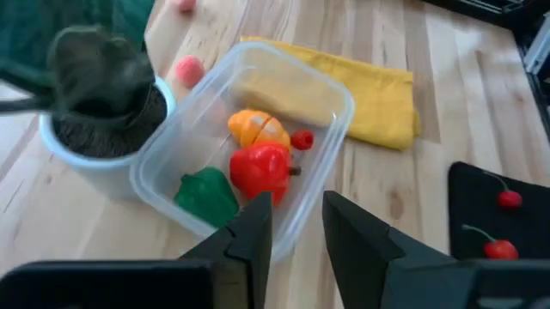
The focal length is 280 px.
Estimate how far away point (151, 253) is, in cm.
24.3
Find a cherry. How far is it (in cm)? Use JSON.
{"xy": [499, 249], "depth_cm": 29.2}
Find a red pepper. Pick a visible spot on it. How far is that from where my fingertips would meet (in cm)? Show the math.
Where the fingertips would meet: at (302, 205), depth ≈ 11.0 cm
Red pepper: at (260, 168), depth ≈ 24.2 cm
Forward = object depth - fingertip depth = 24.2 - 11.0 = 13.2 cm
Right of the fingertips ≈ -2.4 cm
Down from the fingertips ≈ -0.9 cm
Distance = √(forward² + right² + down²) = √(13.2² + (-2.4)² + (-0.9)²) = 13.4 cm
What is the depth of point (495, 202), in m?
0.331
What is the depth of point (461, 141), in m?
0.376
